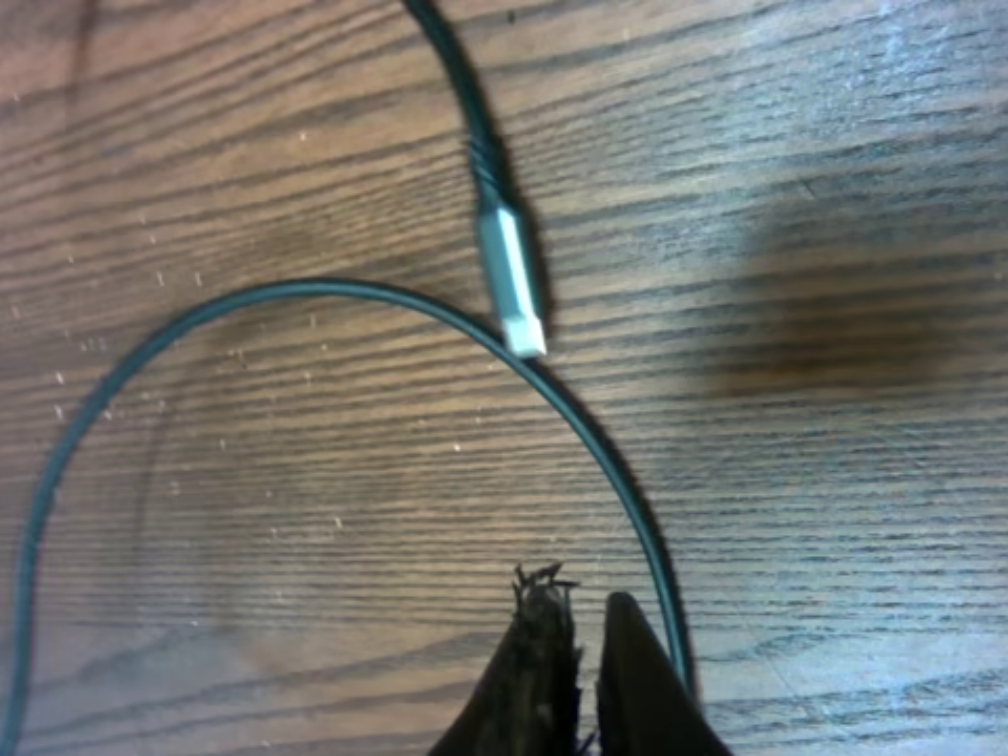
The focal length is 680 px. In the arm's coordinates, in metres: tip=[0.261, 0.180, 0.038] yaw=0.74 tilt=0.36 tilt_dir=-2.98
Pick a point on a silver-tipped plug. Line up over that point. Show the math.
Silver-tipped plug: at (502, 229)
Where the gripper would land: (669, 492)
Error right in the image ~ -0.035 m
Error up in the image ~ 0.052 m
Image right, in the arm's axes = (cos(yaw), sin(yaw)) = (cos(0.74), sin(0.74)) = (0.738, 0.674)
Image up, in the arm's axes = (-sin(yaw), cos(yaw)) = (-0.674, 0.738)
Move = error right * image right + error up * image up = -0.035 * (0.738, 0.674) + 0.052 * (-0.674, 0.738) = (-0.061, 0.015) m
Goal = tip + move = (0.261, 0.180) + (-0.061, 0.015) = (0.200, 0.195) m
Length of the move = sqrt((-0.061)**2 + 0.015**2) = 0.063 m
Already lined up (within 0.02 m)? 0.063 >= 0.02, so no
